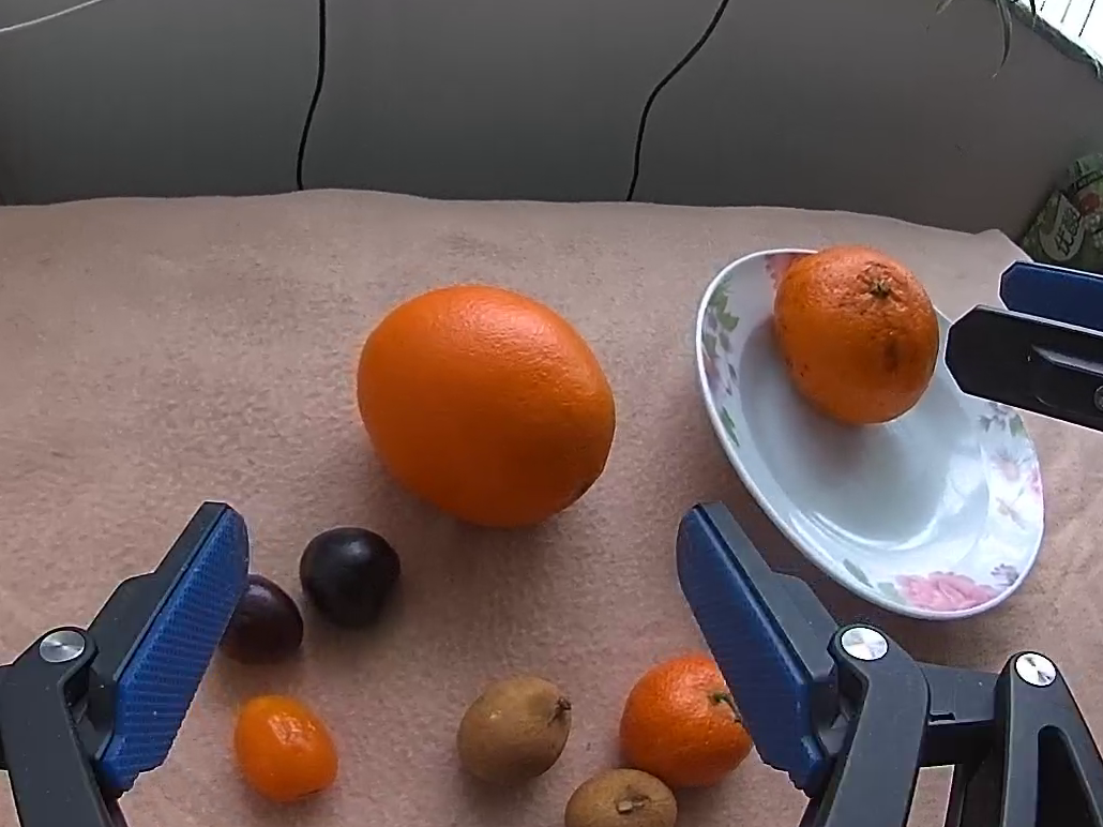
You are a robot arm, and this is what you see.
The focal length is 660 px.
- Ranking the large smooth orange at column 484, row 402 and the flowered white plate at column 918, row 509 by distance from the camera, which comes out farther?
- The flowered white plate
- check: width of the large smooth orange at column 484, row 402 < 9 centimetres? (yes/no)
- Yes
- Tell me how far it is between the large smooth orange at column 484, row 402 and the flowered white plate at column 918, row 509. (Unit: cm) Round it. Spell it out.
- Nineteen centimetres
